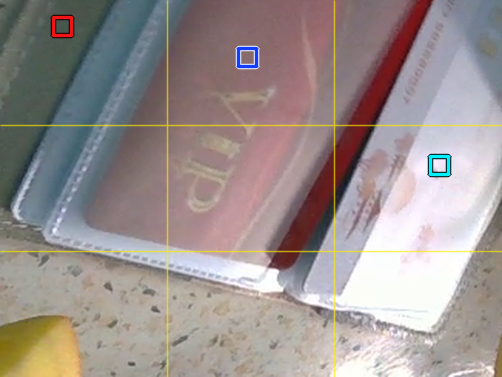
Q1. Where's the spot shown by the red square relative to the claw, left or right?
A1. Left.

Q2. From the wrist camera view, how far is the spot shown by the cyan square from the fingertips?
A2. 79 mm.

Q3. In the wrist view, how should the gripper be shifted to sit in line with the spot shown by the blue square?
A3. 8 mm left / 33 mm up.

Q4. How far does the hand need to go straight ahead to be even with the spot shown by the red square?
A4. 31 mm.

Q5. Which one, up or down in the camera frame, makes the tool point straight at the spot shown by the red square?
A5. Up.

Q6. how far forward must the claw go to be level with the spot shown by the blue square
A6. 42 mm.

